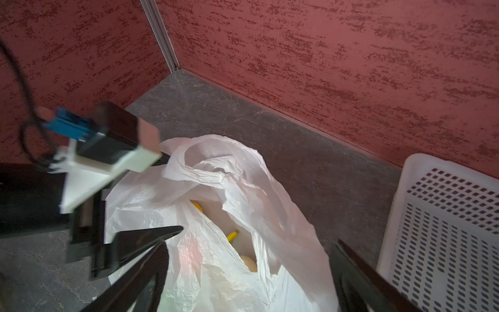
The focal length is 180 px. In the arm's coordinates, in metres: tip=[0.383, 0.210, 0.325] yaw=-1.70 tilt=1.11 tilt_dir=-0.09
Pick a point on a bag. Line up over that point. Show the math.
Bag: at (207, 287)
Where the gripper would land: (256, 279)
Offset right in the image ~ -0.083 m
Offset up in the image ~ -0.011 m
Image right, in the arm's axes = (cos(yaw), sin(yaw)) = (cos(-1.70), sin(-1.70)) = (-0.129, -0.992)
Image up, in the arm's axes = (-sin(yaw), cos(yaw)) = (0.992, -0.129)
Move = offset right * image right + offset up * image up = -0.083 * (-0.129, -0.992) + (-0.011) * (0.992, -0.129) = (0.000, 0.084) m
Goal = tip + move = (0.383, 0.210) + (0.000, 0.084) = (0.383, 0.294) m
Distance to move = sqrt(0.000**2 + 0.084**2) = 0.084 m
Already lined up (within 0.02 m)? 0.084 >= 0.02, so no
